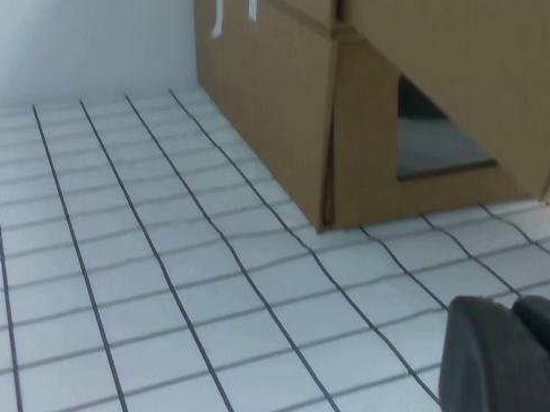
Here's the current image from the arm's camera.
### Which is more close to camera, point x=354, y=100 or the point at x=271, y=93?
Point x=354, y=100.

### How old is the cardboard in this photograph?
The age of the cardboard cannot be determined from the photograph.

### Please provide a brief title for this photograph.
Cardboard Structure on a Gridded Surface

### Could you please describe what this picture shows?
The picture shows a brown cardboard structure with an opening, standing on a white surface marked with a grid of dark lines, with a dark object at the lower right edge.

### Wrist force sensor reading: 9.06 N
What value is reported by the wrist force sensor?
The wrist force sensor reports a value of 9.06 N.

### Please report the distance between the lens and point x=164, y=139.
Around 636 mm.

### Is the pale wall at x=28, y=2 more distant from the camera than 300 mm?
Yes.

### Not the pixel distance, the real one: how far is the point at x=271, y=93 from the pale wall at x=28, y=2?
Around 293 mm.

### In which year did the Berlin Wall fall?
The Berlin Wall fell in 1989.

